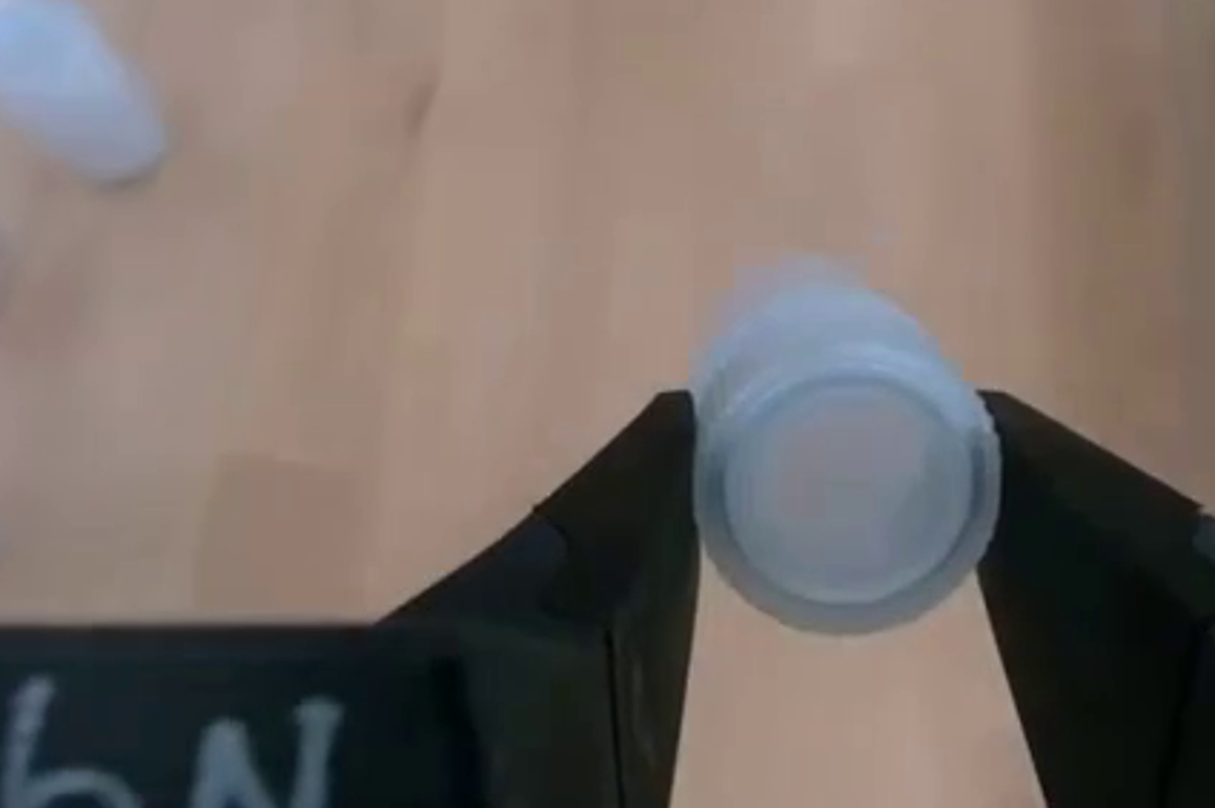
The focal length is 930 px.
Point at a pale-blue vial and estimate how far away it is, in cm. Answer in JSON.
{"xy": [841, 459], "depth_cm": 9.5}
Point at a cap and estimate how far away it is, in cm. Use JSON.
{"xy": [712, 474], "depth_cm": 9.5}
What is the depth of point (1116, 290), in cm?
37.6
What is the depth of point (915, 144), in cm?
37.0
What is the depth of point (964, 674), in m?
0.319
